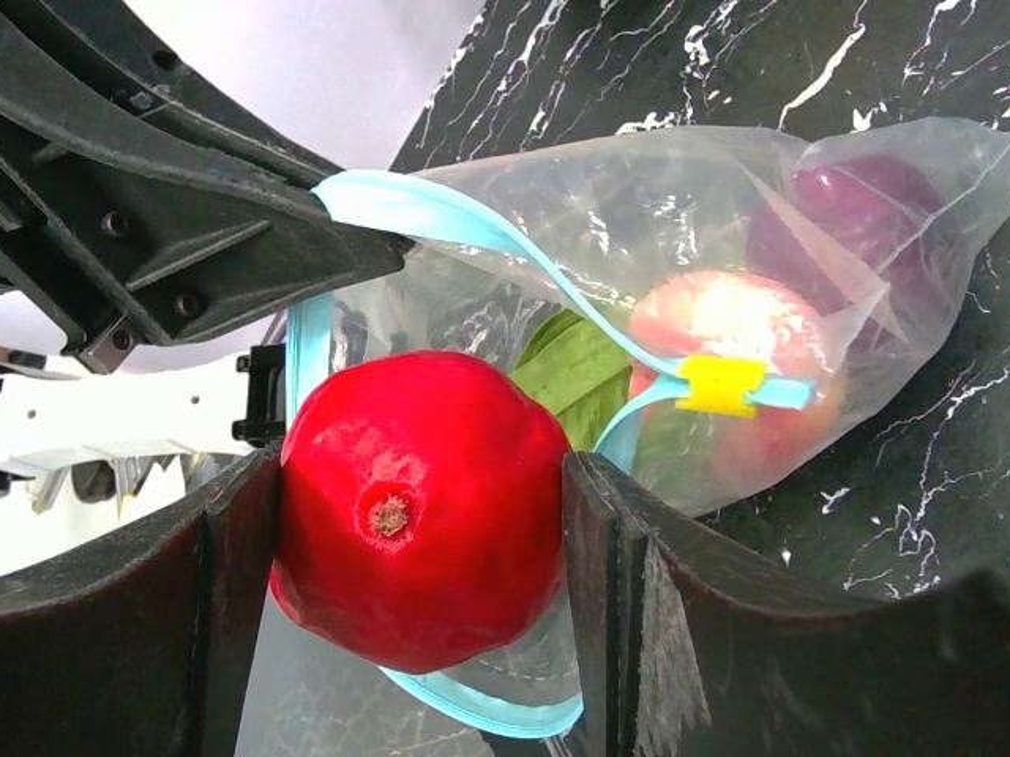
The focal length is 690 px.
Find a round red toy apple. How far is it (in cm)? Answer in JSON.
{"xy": [417, 574], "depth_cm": 12.6}
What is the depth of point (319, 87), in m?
0.640
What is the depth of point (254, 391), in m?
0.444
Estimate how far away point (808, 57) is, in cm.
36.3
